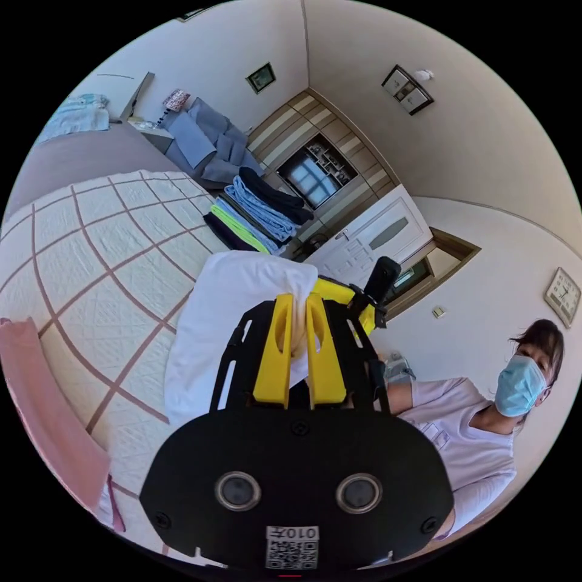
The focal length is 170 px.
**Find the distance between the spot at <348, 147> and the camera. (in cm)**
251.6 cm

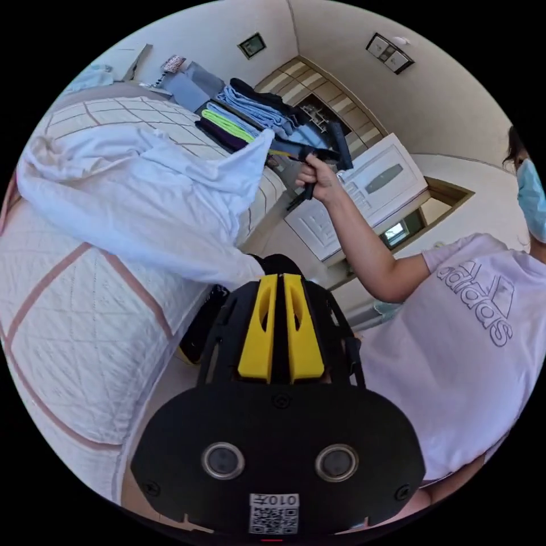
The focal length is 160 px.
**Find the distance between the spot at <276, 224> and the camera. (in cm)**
197.0 cm

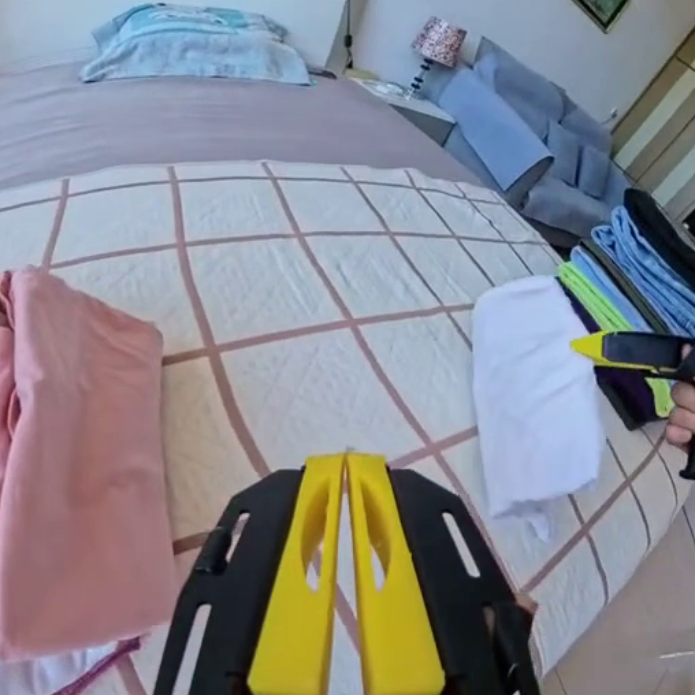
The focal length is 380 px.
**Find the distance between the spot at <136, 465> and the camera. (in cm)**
22.5 cm

